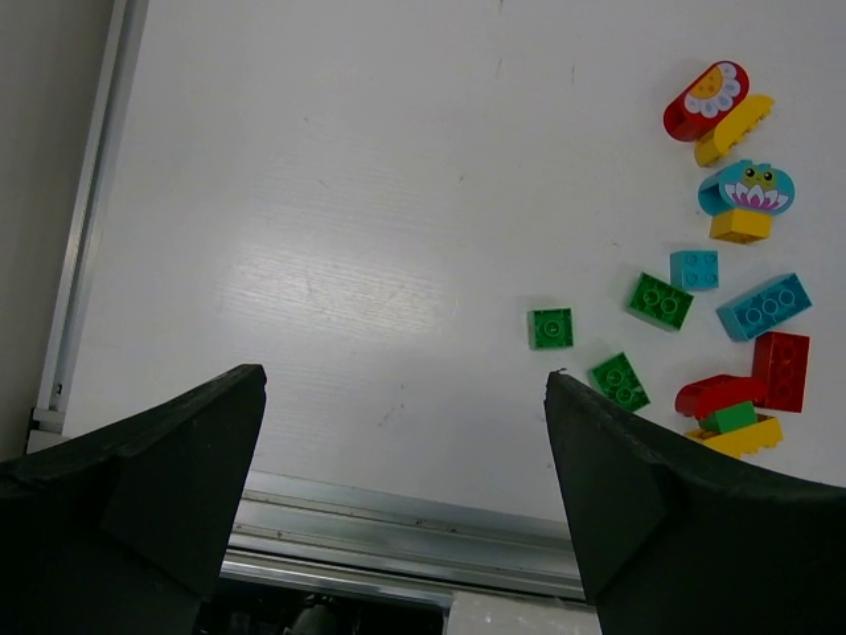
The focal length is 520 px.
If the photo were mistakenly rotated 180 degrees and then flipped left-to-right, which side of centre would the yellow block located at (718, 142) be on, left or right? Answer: right
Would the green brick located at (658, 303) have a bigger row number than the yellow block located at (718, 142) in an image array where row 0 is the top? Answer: yes
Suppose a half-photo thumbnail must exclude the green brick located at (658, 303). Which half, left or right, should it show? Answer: left
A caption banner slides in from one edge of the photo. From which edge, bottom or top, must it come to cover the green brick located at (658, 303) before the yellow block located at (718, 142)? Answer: bottom
